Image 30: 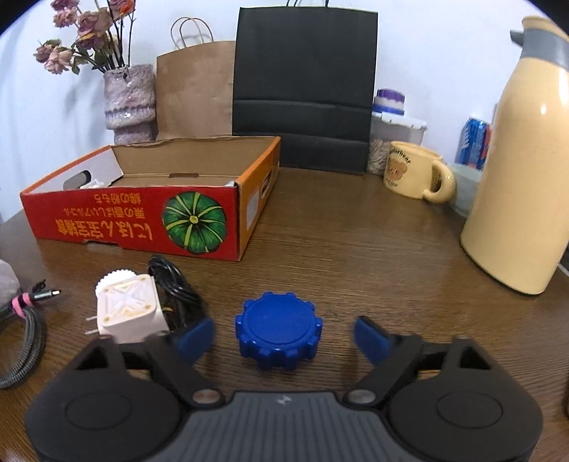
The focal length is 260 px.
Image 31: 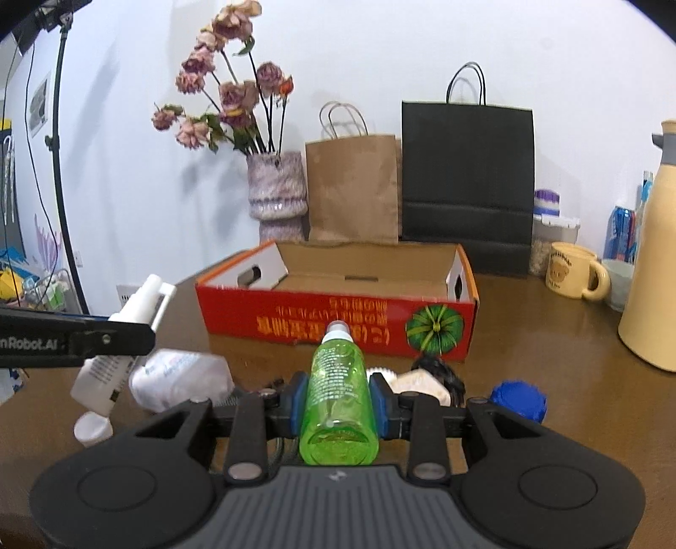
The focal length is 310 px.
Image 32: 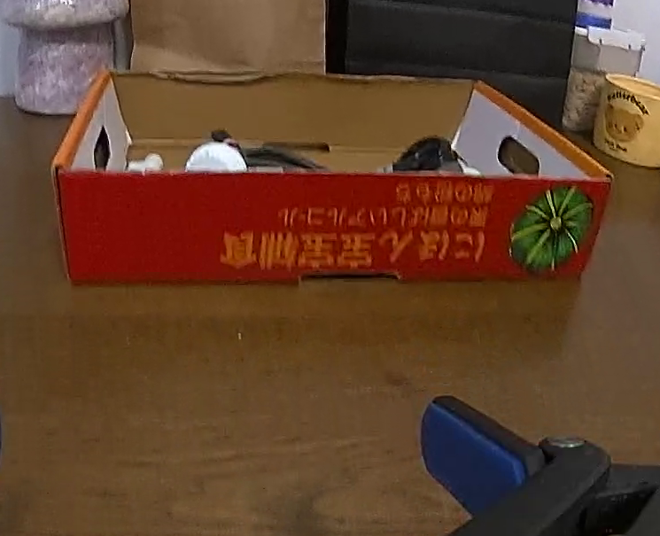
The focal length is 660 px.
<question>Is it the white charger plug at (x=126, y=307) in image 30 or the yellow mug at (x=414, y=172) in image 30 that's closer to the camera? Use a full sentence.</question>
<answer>Of the yellow mug at (x=414, y=172) in image 30 and the white charger plug at (x=126, y=307) in image 30, the one nearer the lens is the white charger plug.</answer>
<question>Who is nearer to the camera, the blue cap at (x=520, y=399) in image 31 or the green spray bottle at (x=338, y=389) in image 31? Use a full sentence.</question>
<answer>Checking the blue cap at (x=520, y=399) in image 31 against the green spray bottle at (x=338, y=389) in image 31, the one with less depth is the green spray bottle.</answer>
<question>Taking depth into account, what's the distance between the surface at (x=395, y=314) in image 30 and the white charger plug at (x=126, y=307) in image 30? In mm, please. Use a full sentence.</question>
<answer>distance from the surface at (x=395, y=314) in image 30 to the white charger plug at (x=126, y=307) in image 30 is roughly 184 millimetres</answer>
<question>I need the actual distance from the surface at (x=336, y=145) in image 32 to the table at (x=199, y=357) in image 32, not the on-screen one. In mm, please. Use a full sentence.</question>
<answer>Measured point to point, the surface at (x=336, y=145) in image 32 and the table at (x=199, y=357) in image 32 are 314 millimetres apart.</answer>
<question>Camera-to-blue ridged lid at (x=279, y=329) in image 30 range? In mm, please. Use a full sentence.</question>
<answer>From where the picture was taken, the blue ridged lid at (x=279, y=329) in image 30 is about 149 millimetres away.</answer>
